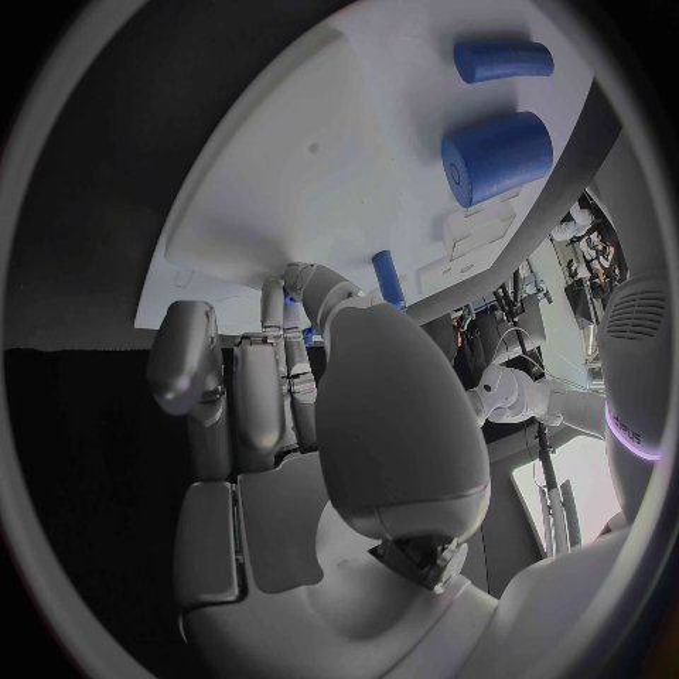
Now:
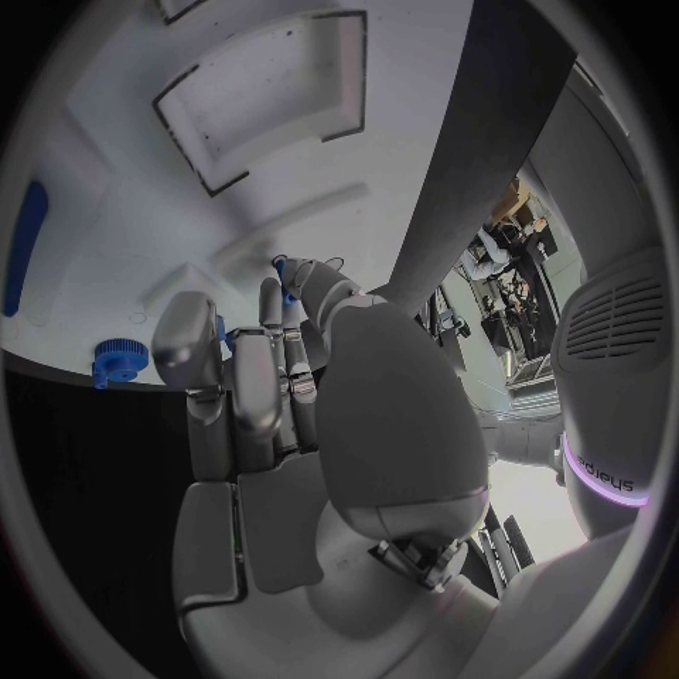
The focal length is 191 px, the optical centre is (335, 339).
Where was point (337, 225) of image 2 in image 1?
[474, 253]
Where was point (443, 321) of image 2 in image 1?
[525, 286]
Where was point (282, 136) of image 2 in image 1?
[477, 243]
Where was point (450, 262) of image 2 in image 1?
[531, 250]
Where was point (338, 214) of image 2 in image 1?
[477, 249]
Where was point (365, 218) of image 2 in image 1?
[487, 247]
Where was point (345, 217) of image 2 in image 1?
[479, 249]
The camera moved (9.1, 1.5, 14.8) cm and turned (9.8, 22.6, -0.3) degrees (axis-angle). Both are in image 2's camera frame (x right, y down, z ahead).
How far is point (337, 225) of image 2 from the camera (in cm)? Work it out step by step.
Match in image 1: (474, 253)
Lens distortion: too large to triangulate
Depth by eye ≈ 12.8 cm
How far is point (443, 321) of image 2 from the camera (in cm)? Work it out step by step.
Match in image 1: (525, 286)
Lens distortion: too large to triangulate
Depth by eye ≈ 144.5 cm
